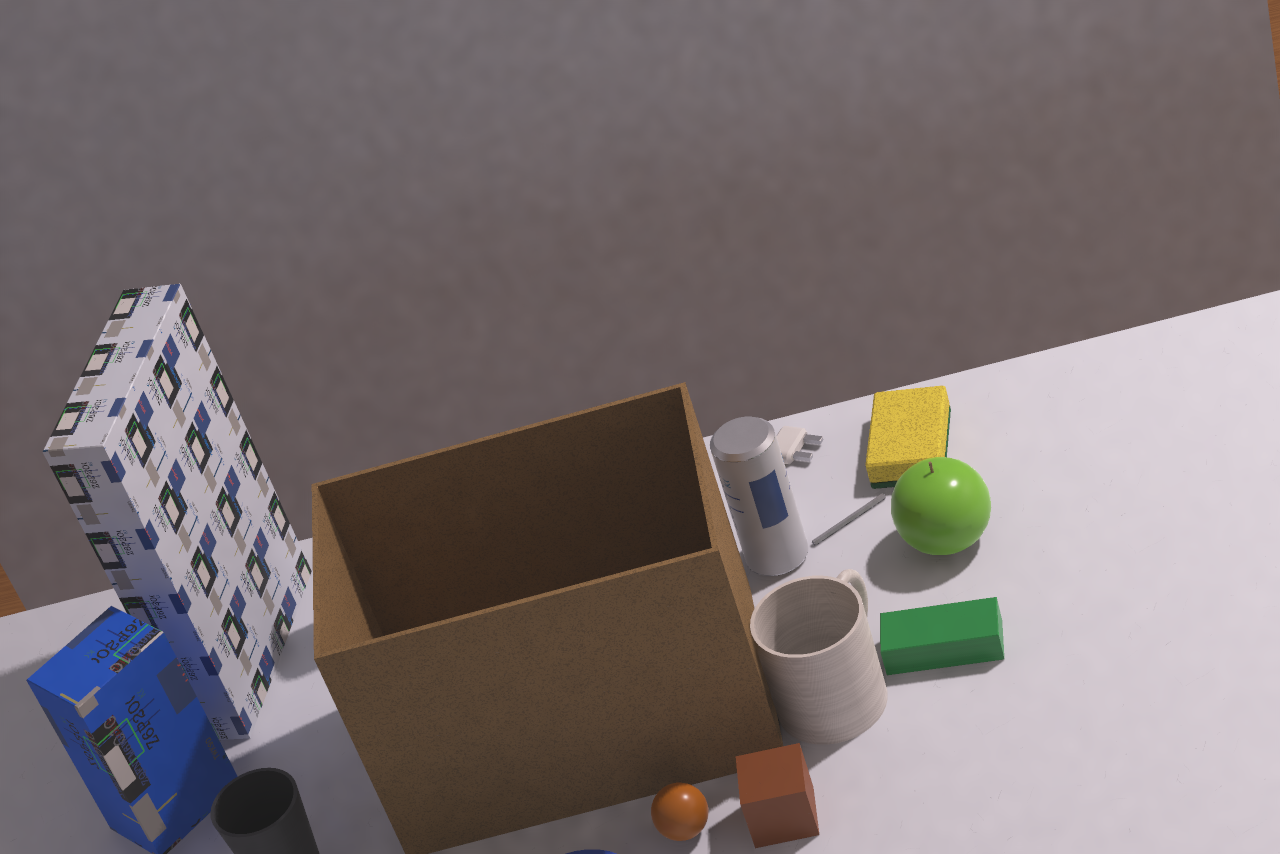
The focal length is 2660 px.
If you stretched a string from the mug @ <829, 677> straight to the ball @ <679, 811>, how long would it be? 0.5 feet
how far away is the box @ <941, 636> from the camera in this shot 6.7 feet
depth of the mug @ <829, 677> 6.5 feet
